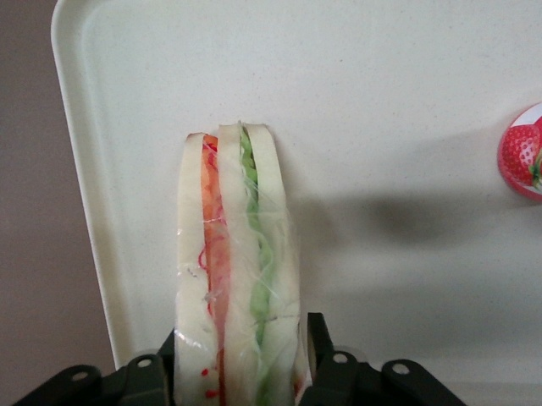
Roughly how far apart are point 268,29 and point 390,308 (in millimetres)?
166

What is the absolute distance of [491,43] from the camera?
0.155m

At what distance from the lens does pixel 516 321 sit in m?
0.177

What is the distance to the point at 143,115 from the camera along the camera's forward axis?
0.189 metres

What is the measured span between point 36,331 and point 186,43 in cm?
22.3

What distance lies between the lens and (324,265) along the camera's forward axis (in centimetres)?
18.8

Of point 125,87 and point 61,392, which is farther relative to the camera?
point 125,87

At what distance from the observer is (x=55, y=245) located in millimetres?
218

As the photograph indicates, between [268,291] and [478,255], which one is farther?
[478,255]

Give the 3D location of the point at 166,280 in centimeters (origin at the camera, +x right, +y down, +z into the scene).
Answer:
(-6.7, 4.6, 20.6)

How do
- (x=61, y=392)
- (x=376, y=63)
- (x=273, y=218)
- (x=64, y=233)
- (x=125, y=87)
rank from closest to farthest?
(x=61, y=392) < (x=273, y=218) < (x=376, y=63) < (x=125, y=87) < (x=64, y=233)

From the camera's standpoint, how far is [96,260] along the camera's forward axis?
202mm

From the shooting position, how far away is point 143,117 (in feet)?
0.621

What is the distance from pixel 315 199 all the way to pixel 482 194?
0.085 metres

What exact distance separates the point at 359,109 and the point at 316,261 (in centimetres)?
8.6

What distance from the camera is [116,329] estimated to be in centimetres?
21.1

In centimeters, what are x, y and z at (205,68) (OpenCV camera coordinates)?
(-3.7, -7.6, 17.9)
